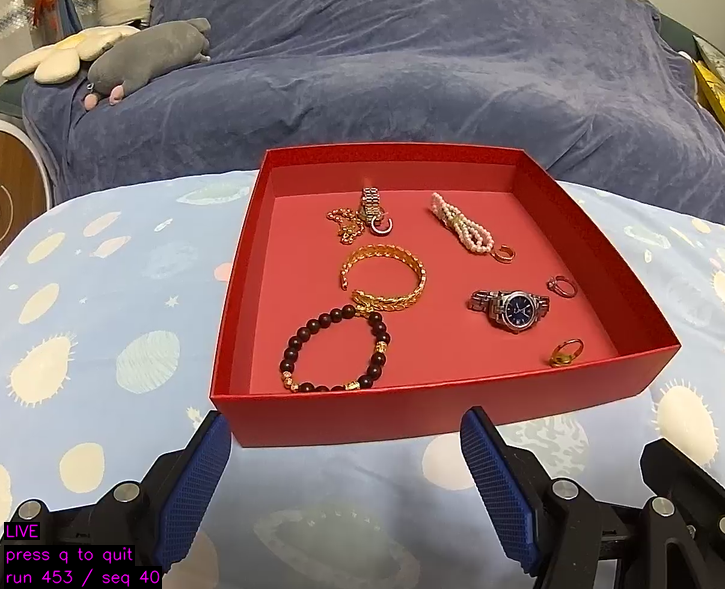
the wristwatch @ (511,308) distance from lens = 21.5 cm
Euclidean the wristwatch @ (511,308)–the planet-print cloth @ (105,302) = 28.8 cm
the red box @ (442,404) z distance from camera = 14.7 cm
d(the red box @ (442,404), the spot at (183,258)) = 22.7 cm
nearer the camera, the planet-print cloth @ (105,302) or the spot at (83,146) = The planet-print cloth @ (105,302)
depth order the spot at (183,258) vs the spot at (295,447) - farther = The spot at (183,258)
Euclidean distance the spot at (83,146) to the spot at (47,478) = 98.4 cm
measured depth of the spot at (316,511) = 14.4 cm
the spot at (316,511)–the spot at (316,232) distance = 20.5 cm
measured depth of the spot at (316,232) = 28.8 cm
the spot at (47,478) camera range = 13.6 cm
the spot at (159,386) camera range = 18.9 cm
